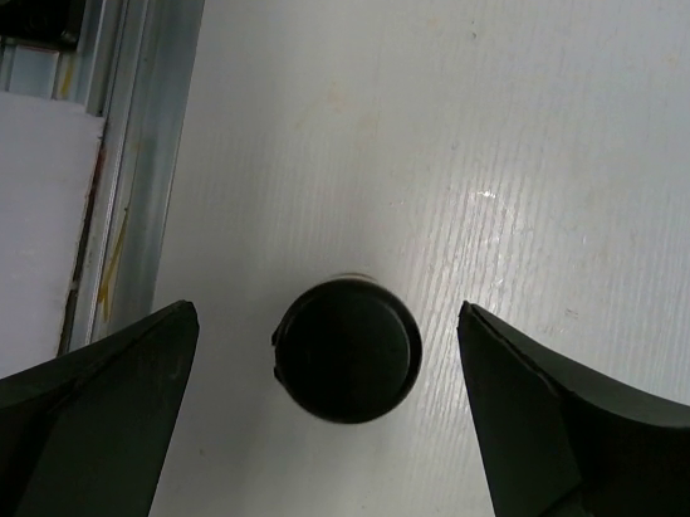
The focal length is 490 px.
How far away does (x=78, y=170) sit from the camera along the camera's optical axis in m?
0.24

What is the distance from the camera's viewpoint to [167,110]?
244 millimetres

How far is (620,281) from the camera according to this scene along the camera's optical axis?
0.775 ft

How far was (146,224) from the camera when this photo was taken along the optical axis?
9.61 inches

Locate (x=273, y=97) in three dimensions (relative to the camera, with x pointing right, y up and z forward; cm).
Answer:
(-3.5, 7.9, 24.0)

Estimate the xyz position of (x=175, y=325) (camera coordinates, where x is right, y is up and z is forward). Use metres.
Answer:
(-0.045, -0.018, 0.131)

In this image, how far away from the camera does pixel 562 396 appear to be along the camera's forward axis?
81mm

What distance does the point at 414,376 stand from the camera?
0.14 meters

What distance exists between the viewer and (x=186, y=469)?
0.24m

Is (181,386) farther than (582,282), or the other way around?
(582,282)

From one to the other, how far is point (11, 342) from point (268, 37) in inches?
7.64

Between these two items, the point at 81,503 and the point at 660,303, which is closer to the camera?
the point at 81,503

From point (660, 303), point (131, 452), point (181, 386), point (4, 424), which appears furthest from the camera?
point (660, 303)

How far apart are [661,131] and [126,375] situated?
0.837ft

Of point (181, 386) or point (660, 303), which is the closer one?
point (181, 386)

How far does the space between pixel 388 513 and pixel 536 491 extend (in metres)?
0.17

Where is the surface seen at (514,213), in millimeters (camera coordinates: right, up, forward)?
(82, 22, 237)

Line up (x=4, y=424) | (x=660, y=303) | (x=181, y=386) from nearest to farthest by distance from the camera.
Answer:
(x=4, y=424), (x=181, y=386), (x=660, y=303)

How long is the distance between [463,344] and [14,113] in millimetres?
237

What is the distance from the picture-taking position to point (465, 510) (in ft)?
0.78

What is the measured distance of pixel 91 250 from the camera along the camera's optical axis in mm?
243

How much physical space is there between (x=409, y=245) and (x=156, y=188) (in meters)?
0.13

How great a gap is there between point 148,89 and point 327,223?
112 millimetres
